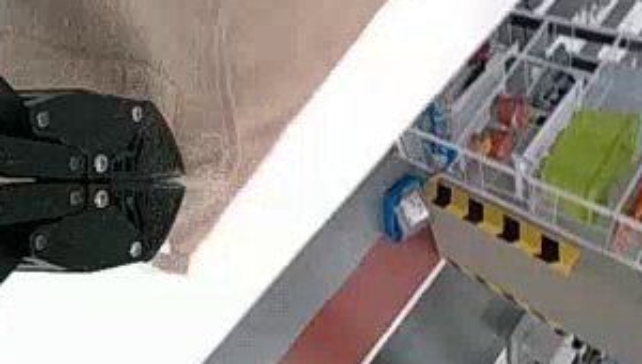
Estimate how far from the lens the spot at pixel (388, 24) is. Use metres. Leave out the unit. 0.4
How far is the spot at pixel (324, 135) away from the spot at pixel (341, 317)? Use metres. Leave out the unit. 2.1
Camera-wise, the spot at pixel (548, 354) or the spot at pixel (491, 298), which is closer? spot at pixel (491, 298)
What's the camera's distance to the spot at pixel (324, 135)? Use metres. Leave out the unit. 0.4
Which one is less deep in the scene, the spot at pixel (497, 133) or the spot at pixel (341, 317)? spot at pixel (497, 133)
